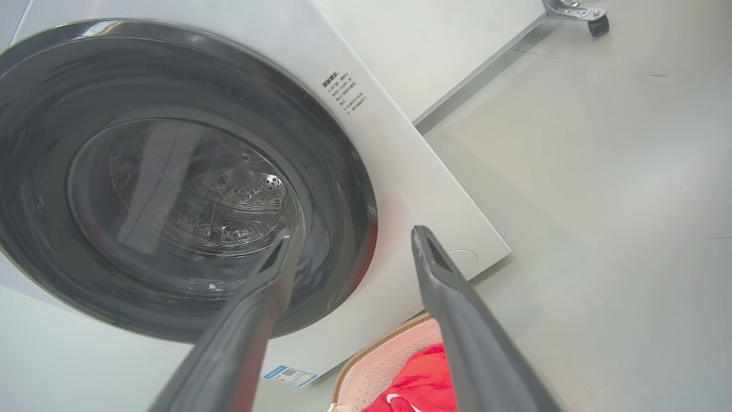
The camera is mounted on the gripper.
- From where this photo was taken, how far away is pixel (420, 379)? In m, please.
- ~0.463 m
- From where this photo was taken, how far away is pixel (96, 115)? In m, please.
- ~0.292 m
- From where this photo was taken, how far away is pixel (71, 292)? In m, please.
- ~0.403 m
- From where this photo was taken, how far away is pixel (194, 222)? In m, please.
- ~0.450 m
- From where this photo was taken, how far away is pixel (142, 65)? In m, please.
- ~0.270 m
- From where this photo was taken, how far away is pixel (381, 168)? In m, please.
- ~0.397 m
